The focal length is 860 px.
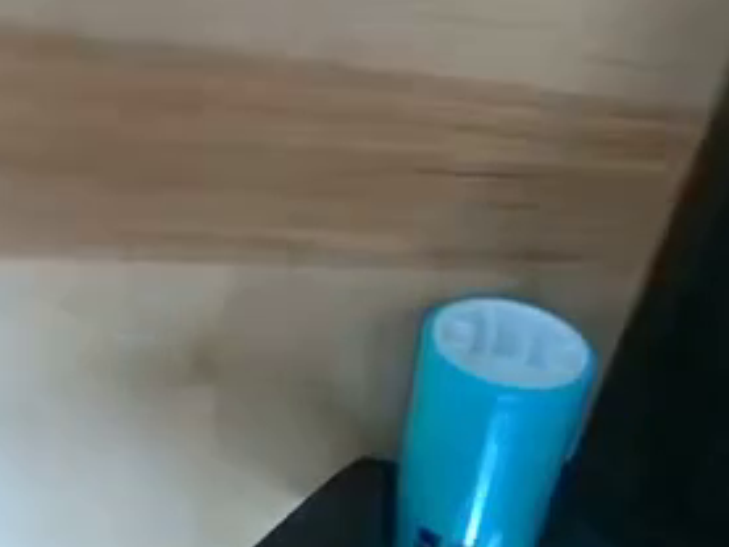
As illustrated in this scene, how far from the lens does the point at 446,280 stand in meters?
0.094

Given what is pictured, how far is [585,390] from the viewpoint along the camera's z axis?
0.287 ft

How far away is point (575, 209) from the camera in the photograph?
0.308ft

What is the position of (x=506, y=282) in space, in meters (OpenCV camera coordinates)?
(0.016, 0.001, 0.096)

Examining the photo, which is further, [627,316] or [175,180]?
[627,316]

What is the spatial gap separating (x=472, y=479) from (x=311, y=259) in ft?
0.092

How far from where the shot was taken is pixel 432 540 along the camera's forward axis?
91mm

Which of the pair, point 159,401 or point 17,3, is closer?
point 17,3

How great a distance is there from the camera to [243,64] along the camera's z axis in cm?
7.5

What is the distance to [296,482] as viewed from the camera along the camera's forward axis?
0.103 meters

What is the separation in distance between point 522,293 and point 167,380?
4.1 cm

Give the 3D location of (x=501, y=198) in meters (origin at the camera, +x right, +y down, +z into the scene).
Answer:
(0.014, -0.008, 0.090)

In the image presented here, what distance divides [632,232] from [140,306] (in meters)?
0.055

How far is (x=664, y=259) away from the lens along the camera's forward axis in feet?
0.330

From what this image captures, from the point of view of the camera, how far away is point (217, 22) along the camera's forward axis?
0.072m

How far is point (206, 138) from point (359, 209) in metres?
0.017

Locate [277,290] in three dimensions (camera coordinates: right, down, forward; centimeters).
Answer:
(-0.9, 0.2, 8.8)

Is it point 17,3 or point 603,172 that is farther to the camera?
point 603,172

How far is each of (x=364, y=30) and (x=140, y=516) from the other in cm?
6.0

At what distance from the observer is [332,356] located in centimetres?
9.4
